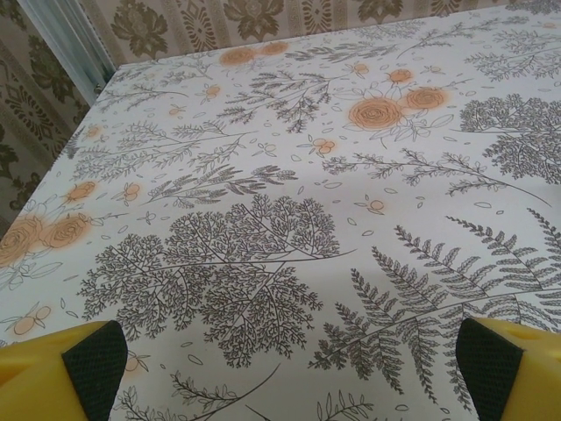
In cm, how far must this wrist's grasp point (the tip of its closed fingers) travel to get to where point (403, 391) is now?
8.0

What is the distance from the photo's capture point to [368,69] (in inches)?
12.01

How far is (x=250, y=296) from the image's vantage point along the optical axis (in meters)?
0.182

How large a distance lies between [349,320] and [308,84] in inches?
8.58

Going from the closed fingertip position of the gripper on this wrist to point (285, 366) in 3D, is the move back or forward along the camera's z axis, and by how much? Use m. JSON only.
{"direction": "forward", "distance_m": 0.063}

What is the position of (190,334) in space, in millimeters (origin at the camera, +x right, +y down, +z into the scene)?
(-47, 63, 174)

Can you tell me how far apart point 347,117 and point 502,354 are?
0.218 meters

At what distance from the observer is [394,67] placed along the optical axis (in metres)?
0.300

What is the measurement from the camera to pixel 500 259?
0.172m

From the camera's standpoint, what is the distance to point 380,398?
14.2cm

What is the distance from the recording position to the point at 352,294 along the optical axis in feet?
0.568

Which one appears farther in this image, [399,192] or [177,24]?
[177,24]

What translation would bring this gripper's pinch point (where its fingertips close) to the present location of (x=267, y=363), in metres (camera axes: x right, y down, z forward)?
(-0.009, 0.037, 0.065)

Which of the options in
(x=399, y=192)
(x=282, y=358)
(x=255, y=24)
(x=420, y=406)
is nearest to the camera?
(x=420, y=406)

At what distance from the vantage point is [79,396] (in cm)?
7.6

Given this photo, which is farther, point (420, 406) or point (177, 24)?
point (177, 24)

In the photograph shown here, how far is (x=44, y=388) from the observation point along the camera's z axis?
0.065 meters

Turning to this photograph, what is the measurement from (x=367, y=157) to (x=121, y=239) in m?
0.174

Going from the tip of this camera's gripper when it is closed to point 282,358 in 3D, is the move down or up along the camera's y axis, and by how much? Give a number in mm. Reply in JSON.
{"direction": "down", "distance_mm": 34}

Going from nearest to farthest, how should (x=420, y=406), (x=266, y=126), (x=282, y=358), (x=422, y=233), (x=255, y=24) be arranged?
(x=420, y=406)
(x=282, y=358)
(x=422, y=233)
(x=266, y=126)
(x=255, y=24)

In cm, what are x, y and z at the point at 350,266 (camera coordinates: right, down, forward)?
(3.6, 3.0, 18.4)

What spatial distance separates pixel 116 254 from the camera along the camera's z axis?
0.217 metres

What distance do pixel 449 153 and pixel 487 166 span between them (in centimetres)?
2.4

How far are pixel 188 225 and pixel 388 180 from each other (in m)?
0.133

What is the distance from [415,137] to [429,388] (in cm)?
16.3

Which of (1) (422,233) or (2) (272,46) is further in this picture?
(2) (272,46)

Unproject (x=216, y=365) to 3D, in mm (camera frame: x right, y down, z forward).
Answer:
(-32, 73, 162)
